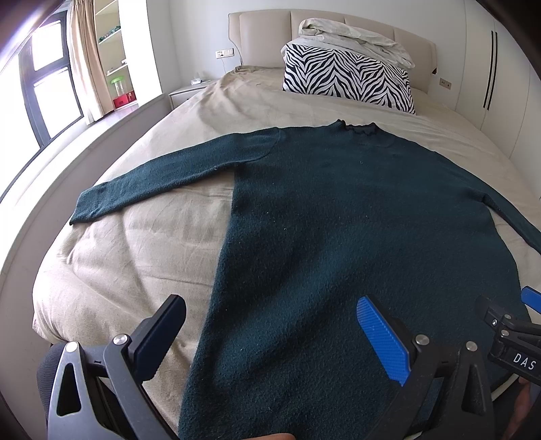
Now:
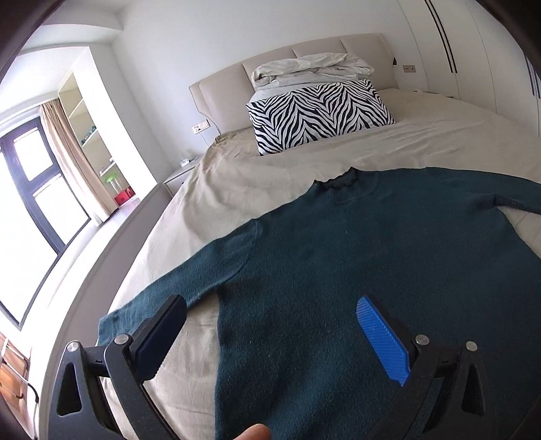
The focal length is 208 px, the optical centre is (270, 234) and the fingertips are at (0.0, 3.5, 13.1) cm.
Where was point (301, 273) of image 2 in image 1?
[319, 176]
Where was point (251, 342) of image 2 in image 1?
[267, 214]
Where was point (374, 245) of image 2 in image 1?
[383, 180]
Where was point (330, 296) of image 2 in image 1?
[345, 199]
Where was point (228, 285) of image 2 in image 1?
[249, 165]
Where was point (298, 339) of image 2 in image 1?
[314, 223]
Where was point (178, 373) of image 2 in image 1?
[172, 238]
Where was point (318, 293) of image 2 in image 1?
[334, 194]
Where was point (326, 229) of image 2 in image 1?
[344, 155]
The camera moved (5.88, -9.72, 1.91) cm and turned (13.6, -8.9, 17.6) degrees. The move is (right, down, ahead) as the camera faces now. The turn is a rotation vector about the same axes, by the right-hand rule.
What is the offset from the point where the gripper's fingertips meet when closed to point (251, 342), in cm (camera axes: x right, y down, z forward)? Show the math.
Match in image 1: (267, 214)
Lens distortion: too large to triangulate
Depth: about 22.3 cm
Right of the camera: about -2.3 cm
Down from the camera: about 12.9 cm
Offset = (right, down, depth) - fingertips = (-2.3, 12.9, 22.3) - (0.0, 3.5, 13.1) = (-2.3, 9.4, 9.2) cm
Between the fingers? no
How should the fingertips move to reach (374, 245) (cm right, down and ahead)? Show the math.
Match in image 1: (383, 180)
Lens distortion: too large to triangulate
Depth: about 26.6 cm
Right of the camera: about 14.6 cm
Down from the camera: about 1.5 cm
Offset = (right, down, depth) - fingertips = (14.6, 1.5, 26.6) - (0.0, 3.5, 13.1) = (14.6, -2.0, 13.5) cm
Between the fingers? no
